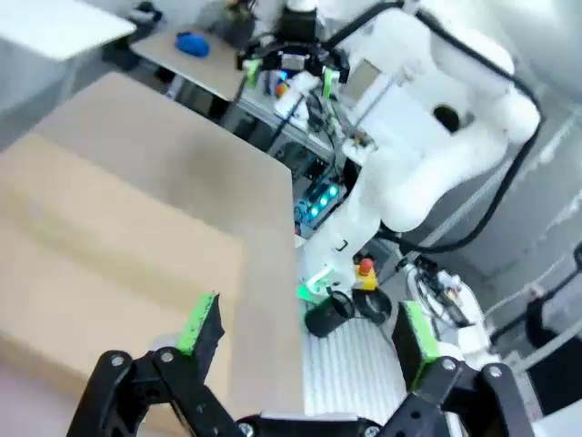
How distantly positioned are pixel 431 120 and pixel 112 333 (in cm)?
187.8

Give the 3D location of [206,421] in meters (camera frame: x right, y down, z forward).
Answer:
(-0.021, 0.050, 0.072)

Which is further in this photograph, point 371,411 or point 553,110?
point 553,110

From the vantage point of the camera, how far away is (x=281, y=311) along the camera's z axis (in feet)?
1.834

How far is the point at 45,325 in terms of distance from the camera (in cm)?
21.8

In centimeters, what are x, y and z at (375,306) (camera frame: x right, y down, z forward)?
(26.1, 25.8, 98.4)

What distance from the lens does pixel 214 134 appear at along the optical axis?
825mm

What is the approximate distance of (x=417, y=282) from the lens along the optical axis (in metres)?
1.060

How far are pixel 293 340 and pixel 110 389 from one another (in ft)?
1.576

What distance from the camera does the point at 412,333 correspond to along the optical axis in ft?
0.376

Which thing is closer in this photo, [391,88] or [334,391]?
[334,391]

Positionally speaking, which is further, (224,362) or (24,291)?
(224,362)

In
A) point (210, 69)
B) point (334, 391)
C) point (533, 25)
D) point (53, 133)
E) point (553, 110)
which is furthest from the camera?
point (553, 110)

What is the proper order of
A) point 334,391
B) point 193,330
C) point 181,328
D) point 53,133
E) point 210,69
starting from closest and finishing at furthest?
point 193,330, point 181,328, point 53,133, point 334,391, point 210,69

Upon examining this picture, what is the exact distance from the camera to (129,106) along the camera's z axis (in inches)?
26.88

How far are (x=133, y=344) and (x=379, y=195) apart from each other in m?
0.589

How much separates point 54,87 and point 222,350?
2.277 metres

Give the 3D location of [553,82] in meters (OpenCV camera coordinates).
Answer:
(2.505, -1.346, 2.218)

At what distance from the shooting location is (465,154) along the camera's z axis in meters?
0.610

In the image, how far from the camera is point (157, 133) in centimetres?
68.1

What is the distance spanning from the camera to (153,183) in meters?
0.573

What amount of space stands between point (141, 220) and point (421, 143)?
174.8cm

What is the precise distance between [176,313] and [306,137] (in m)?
1.484
